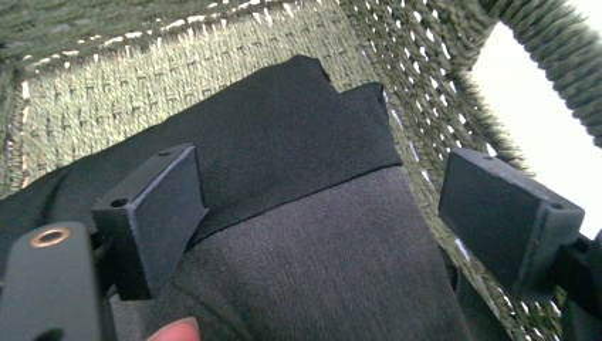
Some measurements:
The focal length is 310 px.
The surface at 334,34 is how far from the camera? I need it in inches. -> 8.9 inches
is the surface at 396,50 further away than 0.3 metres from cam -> no
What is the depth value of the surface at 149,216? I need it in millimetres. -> 73 millimetres
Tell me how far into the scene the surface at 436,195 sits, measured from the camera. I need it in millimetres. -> 183 millimetres
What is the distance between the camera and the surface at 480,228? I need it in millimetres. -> 83 millimetres
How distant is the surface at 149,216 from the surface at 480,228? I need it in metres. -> 0.086 metres
